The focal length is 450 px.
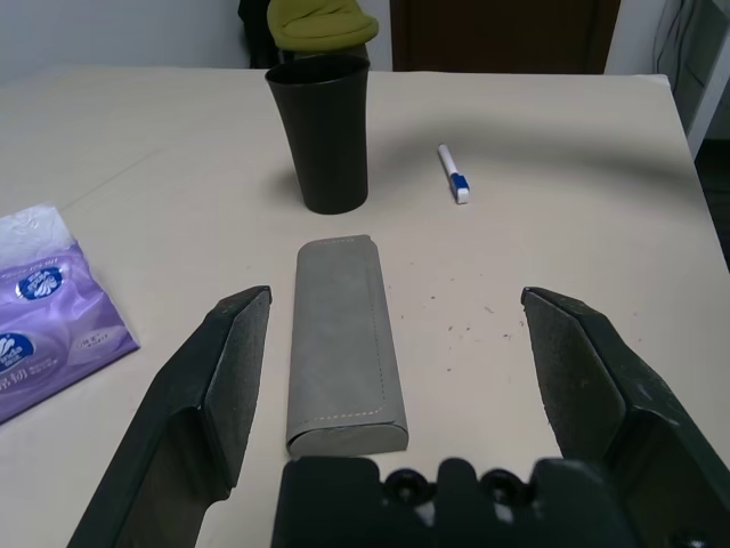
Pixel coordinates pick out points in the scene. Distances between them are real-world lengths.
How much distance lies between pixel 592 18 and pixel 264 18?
1580 mm

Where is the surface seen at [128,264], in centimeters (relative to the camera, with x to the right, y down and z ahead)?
(-19.7, -1.0, 37.1)

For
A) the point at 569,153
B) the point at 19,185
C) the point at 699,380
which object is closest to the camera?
the point at 699,380

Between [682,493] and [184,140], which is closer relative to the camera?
[682,493]

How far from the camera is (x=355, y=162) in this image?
1.224 ft

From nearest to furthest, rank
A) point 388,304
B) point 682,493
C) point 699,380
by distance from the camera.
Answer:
1. point 682,493
2. point 699,380
3. point 388,304

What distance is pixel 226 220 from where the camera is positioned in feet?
1.34

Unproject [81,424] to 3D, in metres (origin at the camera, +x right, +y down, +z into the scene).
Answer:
(-0.161, 0.084, 0.252)

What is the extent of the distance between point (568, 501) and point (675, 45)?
2643 millimetres

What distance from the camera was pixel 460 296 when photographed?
0.30 meters

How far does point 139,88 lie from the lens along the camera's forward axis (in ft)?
2.65

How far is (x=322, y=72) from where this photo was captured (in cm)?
37.8

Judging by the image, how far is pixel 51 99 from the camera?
0.81 m

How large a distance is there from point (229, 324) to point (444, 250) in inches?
10.34

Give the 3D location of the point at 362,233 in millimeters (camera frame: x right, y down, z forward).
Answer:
(-2, -36, 371)

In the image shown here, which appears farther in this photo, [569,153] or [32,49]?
[32,49]

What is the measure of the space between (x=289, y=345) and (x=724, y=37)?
7.040 feet

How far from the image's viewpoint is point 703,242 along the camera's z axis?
0.32 meters

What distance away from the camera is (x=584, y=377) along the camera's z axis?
91 millimetres

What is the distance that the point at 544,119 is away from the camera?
1.678ft

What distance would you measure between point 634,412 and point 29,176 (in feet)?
2.17

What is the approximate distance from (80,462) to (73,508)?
0.98 inches

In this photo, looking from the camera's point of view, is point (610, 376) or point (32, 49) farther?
point (32, 49)
